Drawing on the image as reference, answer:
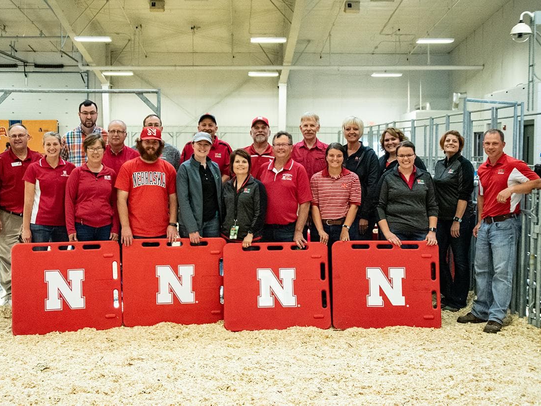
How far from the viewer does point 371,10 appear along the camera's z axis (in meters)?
17.6

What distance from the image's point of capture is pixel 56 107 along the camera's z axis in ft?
70.9

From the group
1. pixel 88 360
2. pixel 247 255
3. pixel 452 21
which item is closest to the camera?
pixel 88 360

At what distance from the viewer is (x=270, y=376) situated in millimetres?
3504

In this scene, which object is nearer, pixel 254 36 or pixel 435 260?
pixel 435 260

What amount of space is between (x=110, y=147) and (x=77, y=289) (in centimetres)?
149

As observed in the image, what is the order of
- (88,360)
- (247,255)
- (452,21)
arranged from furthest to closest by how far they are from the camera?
(452,21) > (247,255) > (88,360)

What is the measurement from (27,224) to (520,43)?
53.8ft

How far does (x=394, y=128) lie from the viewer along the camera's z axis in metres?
5.60

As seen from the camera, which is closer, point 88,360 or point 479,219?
point 88,360

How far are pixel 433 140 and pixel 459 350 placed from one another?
11.0 m

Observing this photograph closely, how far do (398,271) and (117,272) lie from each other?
2.59 m

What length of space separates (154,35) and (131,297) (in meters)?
17.4

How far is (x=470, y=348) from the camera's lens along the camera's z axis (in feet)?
13.7

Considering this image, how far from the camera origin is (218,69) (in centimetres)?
1875

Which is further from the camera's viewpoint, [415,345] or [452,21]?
[452,21]

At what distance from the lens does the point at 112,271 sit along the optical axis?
182 inches

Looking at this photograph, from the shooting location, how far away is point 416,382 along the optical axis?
3437mm

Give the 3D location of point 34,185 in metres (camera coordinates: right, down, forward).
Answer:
(-2.23, -0.16, 4.71)

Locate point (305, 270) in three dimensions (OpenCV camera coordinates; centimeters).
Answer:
(32, 62, 474)

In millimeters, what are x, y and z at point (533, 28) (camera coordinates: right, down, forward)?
(5205, -3457, 10398)

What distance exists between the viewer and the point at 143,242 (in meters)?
4.70

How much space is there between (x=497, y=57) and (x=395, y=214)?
15540mm
